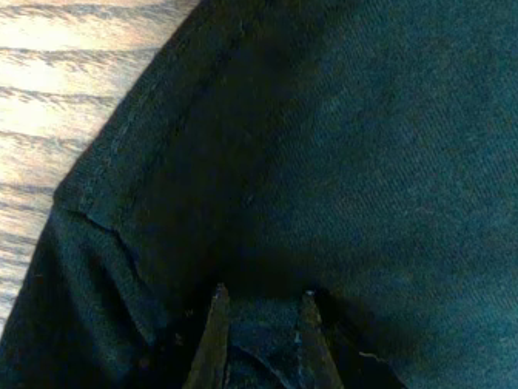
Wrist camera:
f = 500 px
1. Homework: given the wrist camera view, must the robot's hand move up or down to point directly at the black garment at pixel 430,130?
Up from the camera's view.
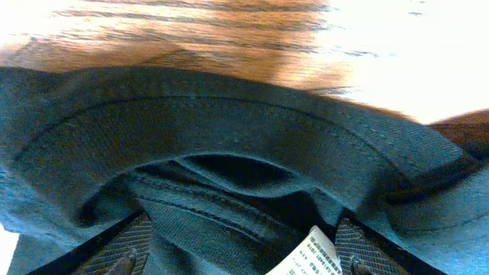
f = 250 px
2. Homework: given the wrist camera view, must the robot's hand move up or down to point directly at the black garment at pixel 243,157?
Up from the camera's view.
